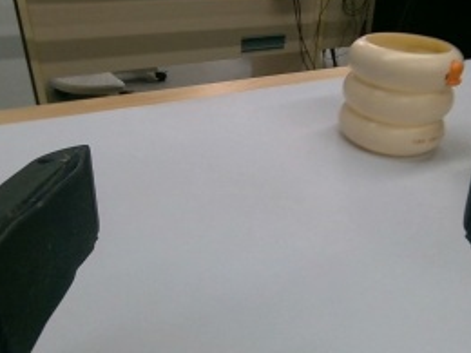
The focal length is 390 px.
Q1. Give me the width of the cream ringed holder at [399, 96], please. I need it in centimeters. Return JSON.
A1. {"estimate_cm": 9.8}

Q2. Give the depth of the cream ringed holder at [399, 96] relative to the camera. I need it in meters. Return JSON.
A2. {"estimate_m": 0.345}

